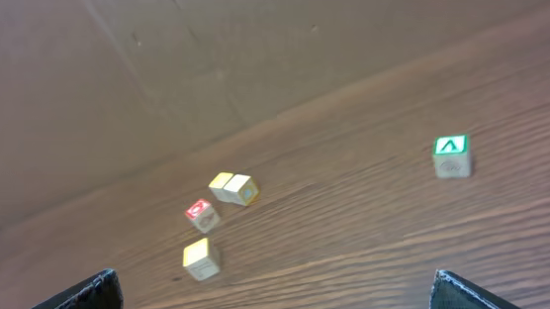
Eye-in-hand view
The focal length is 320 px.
The separation between the fingertips and the yellow cube at pixel [201, 259] measures 273 millimeters.
